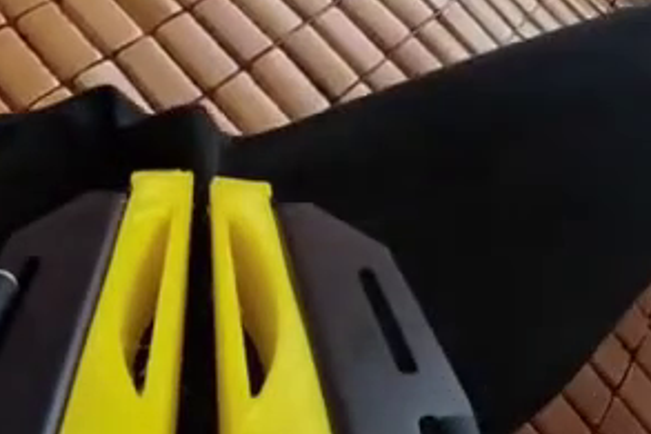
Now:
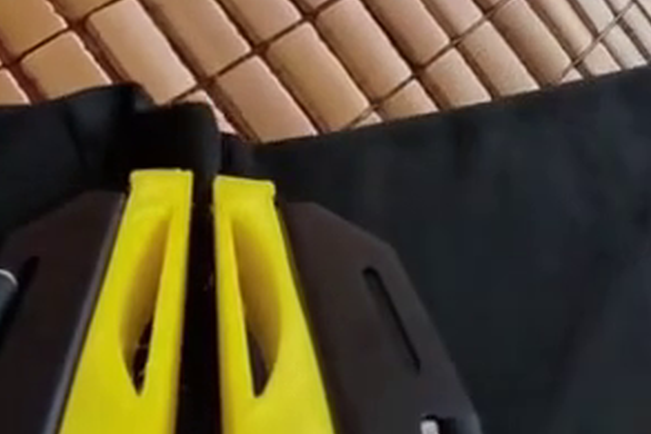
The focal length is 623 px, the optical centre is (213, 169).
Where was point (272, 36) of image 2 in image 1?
[217, 83]
